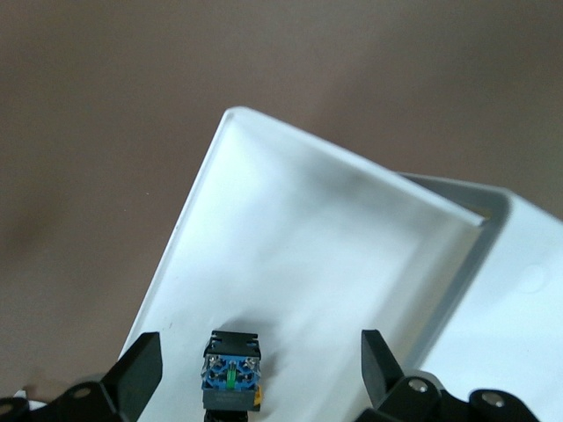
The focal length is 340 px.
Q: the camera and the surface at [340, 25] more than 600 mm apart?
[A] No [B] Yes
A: [A] No
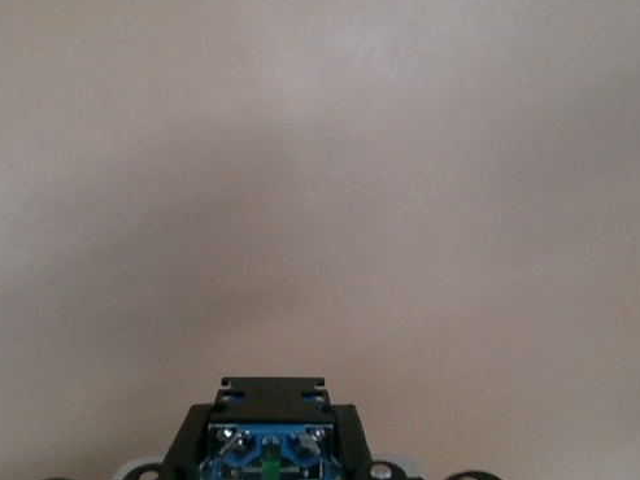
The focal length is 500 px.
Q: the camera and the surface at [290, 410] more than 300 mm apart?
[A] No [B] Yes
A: [A] No
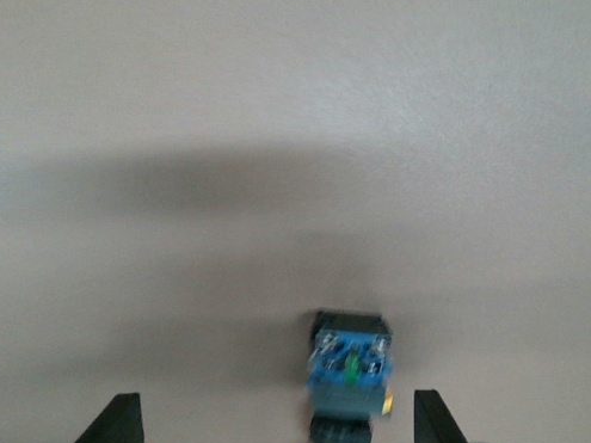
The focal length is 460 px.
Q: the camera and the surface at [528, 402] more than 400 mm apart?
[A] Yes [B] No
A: [B] No
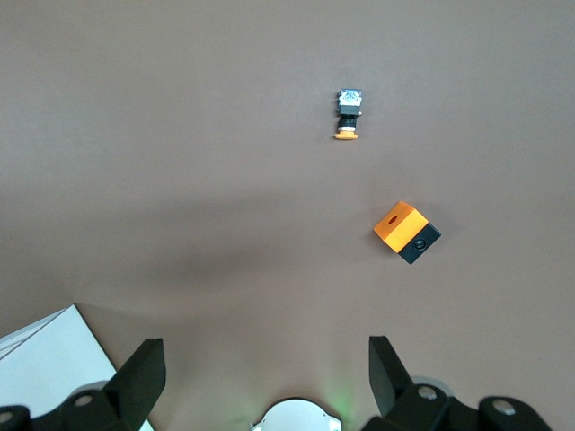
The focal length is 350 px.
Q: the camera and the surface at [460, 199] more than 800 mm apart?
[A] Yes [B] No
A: [B] No
